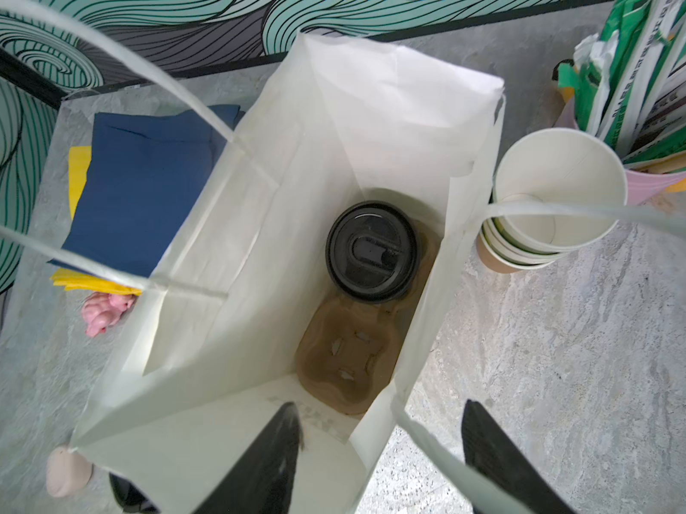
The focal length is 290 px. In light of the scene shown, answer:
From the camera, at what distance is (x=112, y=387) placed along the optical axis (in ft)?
0.48

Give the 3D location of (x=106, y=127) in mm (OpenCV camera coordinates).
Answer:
(-338, -177, 468)

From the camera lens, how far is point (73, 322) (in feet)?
1.64

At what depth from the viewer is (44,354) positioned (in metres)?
0.50

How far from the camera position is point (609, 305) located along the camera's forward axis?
0.30m

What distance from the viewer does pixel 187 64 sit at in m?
0.58

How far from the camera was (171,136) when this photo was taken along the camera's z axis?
1.468 feet

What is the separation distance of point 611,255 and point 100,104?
2.854 ft

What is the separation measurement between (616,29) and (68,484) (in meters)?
0.71

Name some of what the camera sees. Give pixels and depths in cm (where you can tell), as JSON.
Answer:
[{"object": "brown moulded pulp two-well carrier", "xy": [343, 356]}, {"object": "white paper carrier bag", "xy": [232, 231], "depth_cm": 17.2}]

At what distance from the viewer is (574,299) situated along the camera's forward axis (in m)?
0.31

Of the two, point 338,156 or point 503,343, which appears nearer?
point 338,156

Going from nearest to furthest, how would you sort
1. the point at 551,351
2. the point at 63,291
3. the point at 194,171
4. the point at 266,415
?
the point at 266,415
the point at 551,351
the point at 194,171
the point at 63,291

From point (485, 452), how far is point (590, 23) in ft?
1.93

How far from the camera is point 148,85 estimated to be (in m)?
0.59

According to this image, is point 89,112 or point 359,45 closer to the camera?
point 359,45

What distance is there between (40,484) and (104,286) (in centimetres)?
26.7

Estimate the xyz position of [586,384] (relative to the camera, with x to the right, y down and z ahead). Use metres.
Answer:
(0.272, 0.134, 0.292)
